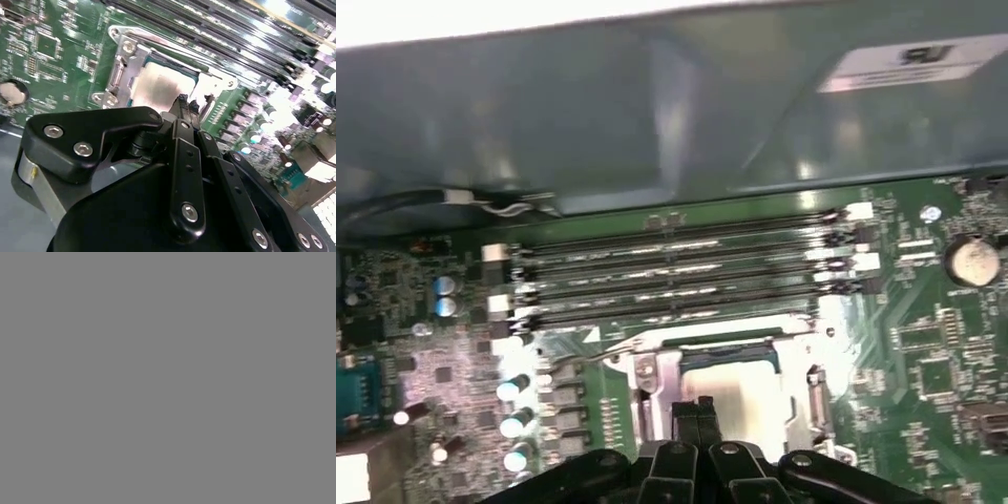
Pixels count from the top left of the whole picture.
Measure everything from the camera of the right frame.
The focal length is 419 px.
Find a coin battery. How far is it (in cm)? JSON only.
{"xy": [971, 264], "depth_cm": 17.8}
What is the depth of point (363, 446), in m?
0.15
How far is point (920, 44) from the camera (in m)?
0.07
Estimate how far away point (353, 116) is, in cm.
7.8
